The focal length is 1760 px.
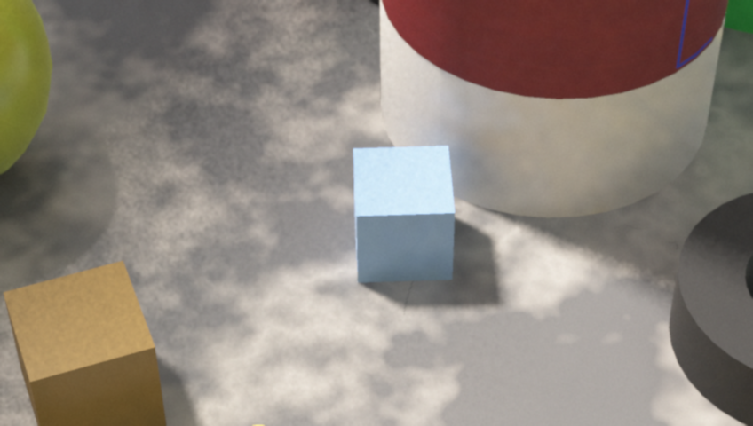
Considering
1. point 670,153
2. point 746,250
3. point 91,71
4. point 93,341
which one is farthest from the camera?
point 91,71

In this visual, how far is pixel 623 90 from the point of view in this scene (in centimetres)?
41.8

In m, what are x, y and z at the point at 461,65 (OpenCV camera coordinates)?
(0.020, -0.035, 0.420)

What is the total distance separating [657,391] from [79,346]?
132mm

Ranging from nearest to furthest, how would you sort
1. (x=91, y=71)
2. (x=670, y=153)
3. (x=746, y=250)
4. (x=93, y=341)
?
1. (x=93, y=341)
2. (x=746, y=250)
3. (x=670, y=153)
4. (x=91, y=71)

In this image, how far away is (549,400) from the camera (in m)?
0.404

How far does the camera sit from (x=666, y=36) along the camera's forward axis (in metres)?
0.412

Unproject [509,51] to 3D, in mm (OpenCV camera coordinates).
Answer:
(31, -38, 410)

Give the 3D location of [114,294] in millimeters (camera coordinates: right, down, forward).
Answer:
(-58, 18, 391)

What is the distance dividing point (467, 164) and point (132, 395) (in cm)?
10.7

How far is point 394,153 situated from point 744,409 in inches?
4.06

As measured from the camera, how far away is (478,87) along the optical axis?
0.422 m

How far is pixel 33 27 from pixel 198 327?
0.277 ft

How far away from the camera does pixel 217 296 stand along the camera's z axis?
1.402 feet

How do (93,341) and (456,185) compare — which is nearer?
(93,341)

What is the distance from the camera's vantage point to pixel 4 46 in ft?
1.378

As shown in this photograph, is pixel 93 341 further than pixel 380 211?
No

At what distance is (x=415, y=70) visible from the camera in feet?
1.426

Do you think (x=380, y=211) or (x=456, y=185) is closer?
(x=380, y=211)

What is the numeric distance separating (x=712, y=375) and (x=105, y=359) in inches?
5.34

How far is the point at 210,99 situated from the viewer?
1.570 ft

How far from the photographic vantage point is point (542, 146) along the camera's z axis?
1.407ft

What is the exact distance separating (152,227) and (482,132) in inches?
3.42
